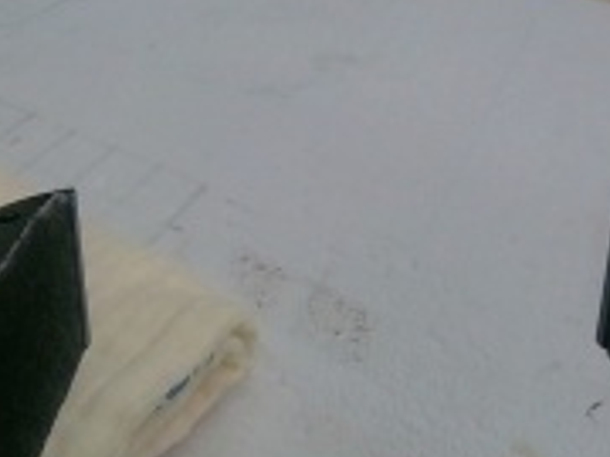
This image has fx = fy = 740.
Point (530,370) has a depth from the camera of 0.21 metres.
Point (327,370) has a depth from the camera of 0.20 metres.
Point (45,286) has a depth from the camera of 0.10 metres.
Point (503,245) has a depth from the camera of 0.25 metres.
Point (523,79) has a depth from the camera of 0.34 metres.
